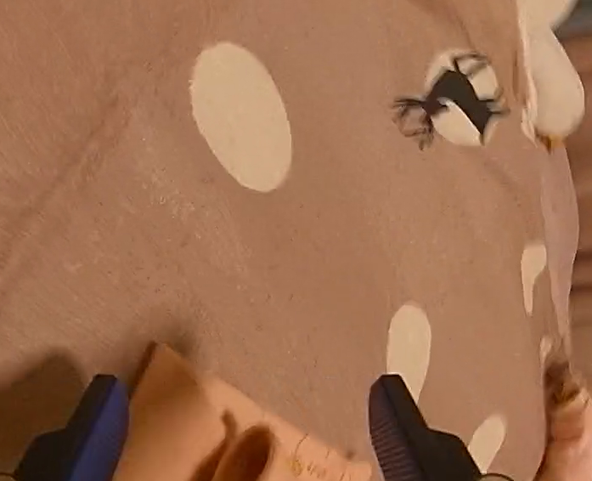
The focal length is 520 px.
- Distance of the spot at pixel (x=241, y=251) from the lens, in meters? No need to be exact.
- Looks like 0.21 meters.
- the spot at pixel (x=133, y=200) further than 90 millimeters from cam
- yes
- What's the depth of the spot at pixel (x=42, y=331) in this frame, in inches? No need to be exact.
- The depth is 5 inches.
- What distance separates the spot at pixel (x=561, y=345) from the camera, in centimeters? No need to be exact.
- Maybe 66 centimeters.
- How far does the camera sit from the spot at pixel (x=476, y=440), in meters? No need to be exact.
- I'd say 0.44 meters.
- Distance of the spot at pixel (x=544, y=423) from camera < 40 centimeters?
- no
